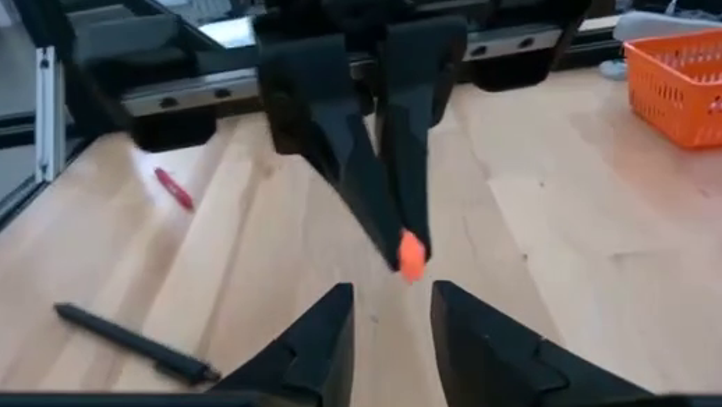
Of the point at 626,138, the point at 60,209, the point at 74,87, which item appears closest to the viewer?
the point at 626,138

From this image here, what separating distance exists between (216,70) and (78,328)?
206 mm

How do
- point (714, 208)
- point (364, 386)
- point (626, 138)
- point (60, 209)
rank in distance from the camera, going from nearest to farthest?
point (364, 386), point (714, 208), point (626, 138), point (60, 209)

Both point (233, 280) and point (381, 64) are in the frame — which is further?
point (233, 280)

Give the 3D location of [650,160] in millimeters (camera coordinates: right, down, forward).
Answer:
(218, -32, 346)

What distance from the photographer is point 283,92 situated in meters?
0.15

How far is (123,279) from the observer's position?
0.31 meters

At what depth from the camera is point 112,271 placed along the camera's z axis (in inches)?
12.47

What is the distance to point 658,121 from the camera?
37.3cm

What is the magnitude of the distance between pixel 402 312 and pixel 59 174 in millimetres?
417

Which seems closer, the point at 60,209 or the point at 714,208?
the point at 714,208

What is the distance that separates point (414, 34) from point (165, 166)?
1.215 feet

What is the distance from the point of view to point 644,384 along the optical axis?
0.20m

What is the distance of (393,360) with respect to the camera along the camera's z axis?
22.5 cm

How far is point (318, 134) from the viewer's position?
0.495ft

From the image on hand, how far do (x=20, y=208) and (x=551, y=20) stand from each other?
0.47 meters

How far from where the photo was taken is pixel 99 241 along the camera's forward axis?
0.35 meters

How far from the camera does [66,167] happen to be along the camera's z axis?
1.577ft

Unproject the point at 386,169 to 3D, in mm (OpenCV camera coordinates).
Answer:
(9, -11, 154)

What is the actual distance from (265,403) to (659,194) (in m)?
0.35

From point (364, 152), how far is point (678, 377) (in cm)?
17.7

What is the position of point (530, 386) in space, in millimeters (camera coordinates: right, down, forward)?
(23, 24, 59)
